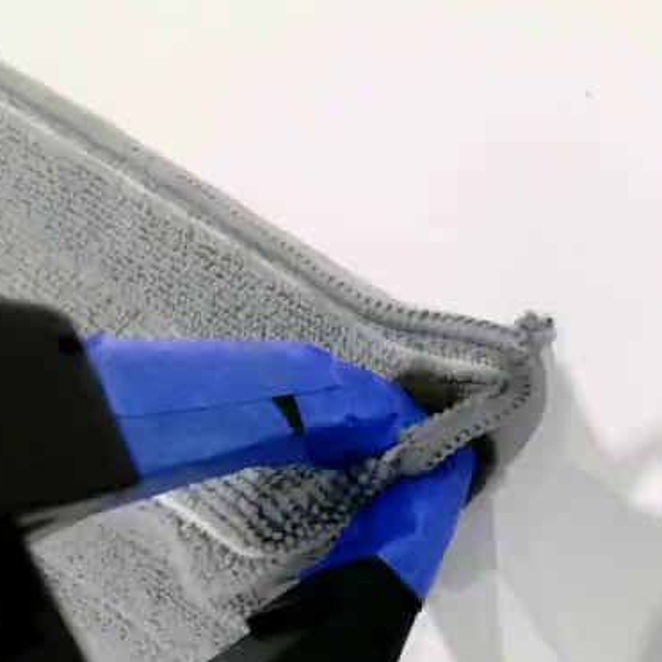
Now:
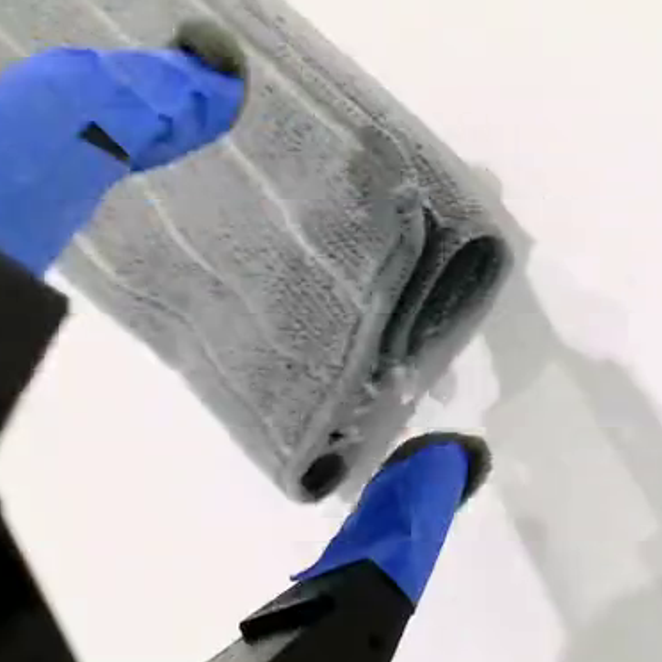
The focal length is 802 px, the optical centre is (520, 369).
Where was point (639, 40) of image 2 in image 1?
out of view
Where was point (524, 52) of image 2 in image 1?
out of view
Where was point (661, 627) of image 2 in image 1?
out of view
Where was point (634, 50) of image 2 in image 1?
out of view
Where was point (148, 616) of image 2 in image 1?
out of view
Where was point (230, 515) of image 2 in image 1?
out of view
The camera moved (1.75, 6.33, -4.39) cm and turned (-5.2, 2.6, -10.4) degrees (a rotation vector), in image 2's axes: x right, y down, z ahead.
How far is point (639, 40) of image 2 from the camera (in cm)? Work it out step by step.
Same point in image 1: out of view, so can't triangulate
Depth: about 16.8 cm
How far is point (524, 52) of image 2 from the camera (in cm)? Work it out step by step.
Same point in image 1: out of view, so can't triangulate
Depth: about 18.0 cm
